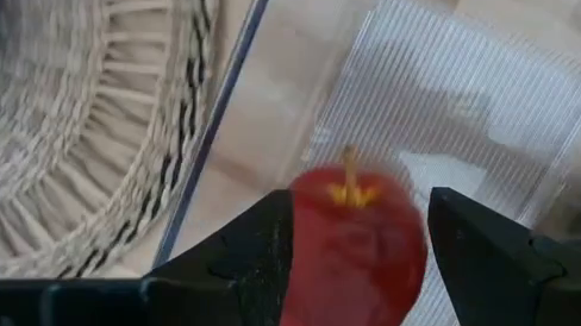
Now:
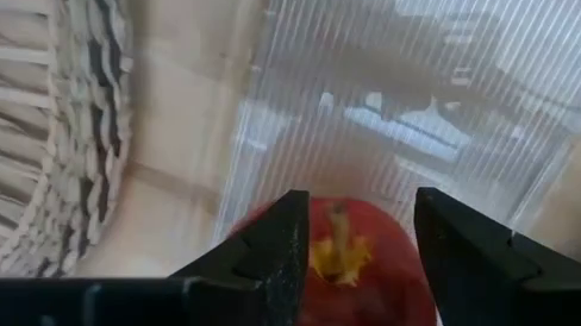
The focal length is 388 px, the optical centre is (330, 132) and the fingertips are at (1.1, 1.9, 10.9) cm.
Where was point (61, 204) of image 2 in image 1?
[146, 176]
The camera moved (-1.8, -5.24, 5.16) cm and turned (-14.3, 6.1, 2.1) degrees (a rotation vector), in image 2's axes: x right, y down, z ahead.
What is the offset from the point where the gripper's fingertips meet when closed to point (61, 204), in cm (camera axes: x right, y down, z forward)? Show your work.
In image 1: (146, 176)
Lens distortion: small
Without the rotation = (146, 176) rotated by (14.3, -6.1, -2.1) degrees = (92, 86)
Parallax in y = 86 - 204 = -118 px
Pixels from centre = 86 - 132 = -46 px
Depth = (focal length * move down - pixels from centre * move ahead) / parallax = (388 * (-5.24) - (-46) * 5.16) / (-118) = (-2033.12 - (-237.36)) / (-118) = -1795.76 / (-118) = 15.2 cm
Right of the camera ~ -10.7 cm
Down from the camera ~ 2.9 cm
From the fingertips = (right, down, depth) - fingertips = (-10.7, 2.9, 15.2) - (1.1, 1.9, 10.9) = (-11.8, 1.0, 4.3) cm
Is that point where the fingertips would close? no
